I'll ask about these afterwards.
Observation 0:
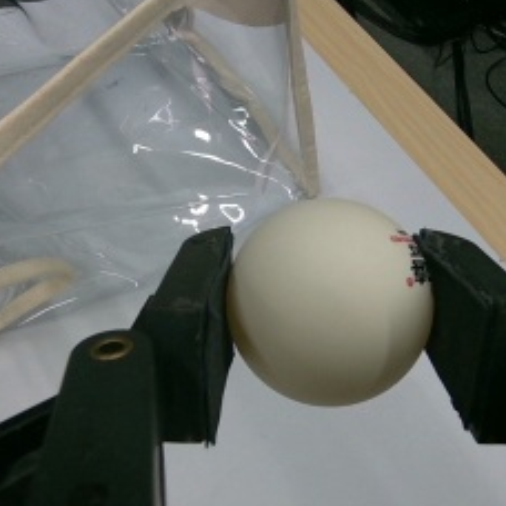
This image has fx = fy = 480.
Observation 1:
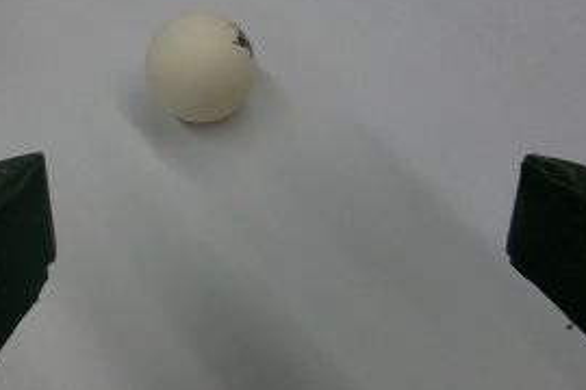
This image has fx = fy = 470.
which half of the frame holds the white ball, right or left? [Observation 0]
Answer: right
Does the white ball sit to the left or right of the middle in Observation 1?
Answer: left
